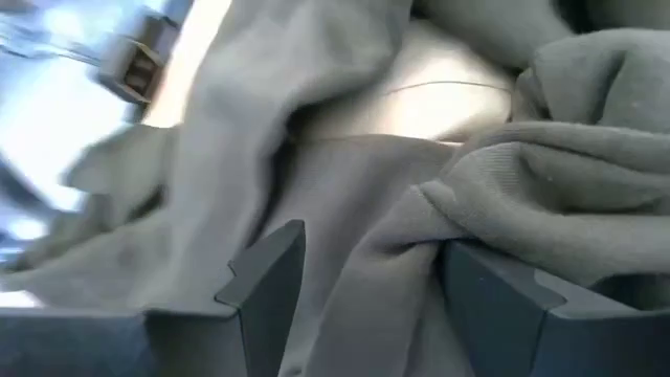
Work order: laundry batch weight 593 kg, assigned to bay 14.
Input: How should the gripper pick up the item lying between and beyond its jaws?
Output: Pinch a raised fold and lift it slowly, so that it doesn't slip or snag.
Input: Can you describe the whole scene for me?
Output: A rumpled grey-green cloth item fills most of the view, lying in loose folds over a pale surface. Two dark gripper jaws reach in from the bottom edge. The upper left is blurry and bright, with a small dark boxy object near the edge of the cloth.
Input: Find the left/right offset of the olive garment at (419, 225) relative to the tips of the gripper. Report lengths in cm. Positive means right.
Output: +1.1
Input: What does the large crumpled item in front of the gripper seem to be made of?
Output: It seems to be made of a soft knit fabric.
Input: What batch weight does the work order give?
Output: The work order gives a batch weight of 593 kg.
